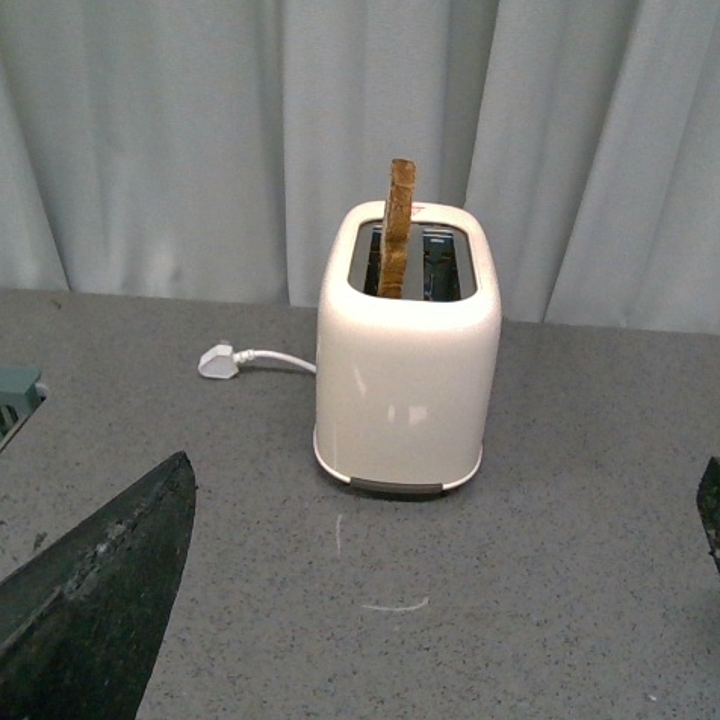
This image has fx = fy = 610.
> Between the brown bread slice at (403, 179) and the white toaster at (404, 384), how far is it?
13.8 centimeters
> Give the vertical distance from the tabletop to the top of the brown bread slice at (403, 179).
23.6 centimeters
